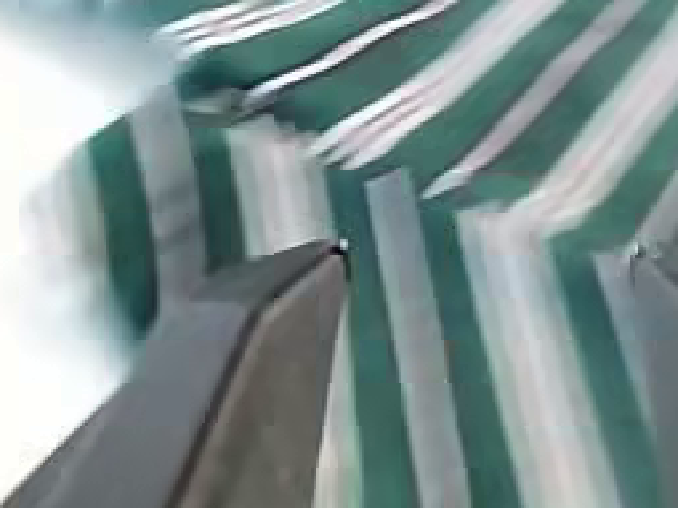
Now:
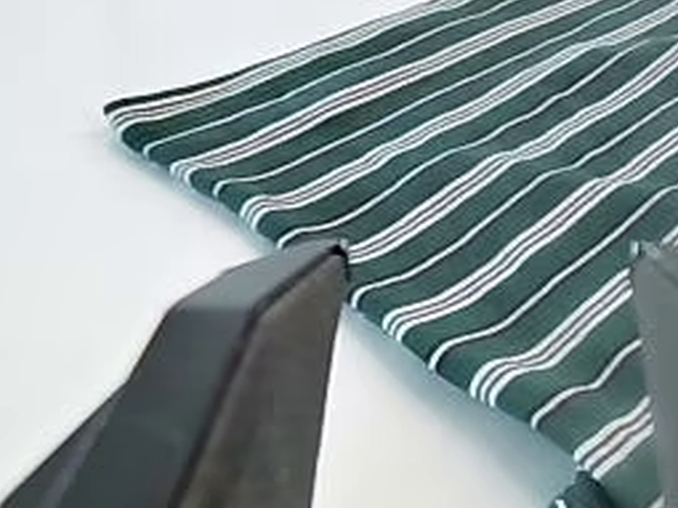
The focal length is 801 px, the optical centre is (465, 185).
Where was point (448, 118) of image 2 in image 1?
out of view
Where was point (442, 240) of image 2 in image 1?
out of view
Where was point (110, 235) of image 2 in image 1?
out of view
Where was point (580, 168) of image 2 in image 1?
out of view
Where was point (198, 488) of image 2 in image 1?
on the gripper
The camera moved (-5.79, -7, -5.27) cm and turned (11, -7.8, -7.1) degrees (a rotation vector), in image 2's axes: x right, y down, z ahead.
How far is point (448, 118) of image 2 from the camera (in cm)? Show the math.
Match in image 1: out of view, so can't triangulate
Depth by eye ≈ 33.1 cm
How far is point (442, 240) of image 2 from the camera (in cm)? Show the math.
Match in image 1: out of view, so can't triangulate
Depth by eye ≈ 27.6 cm
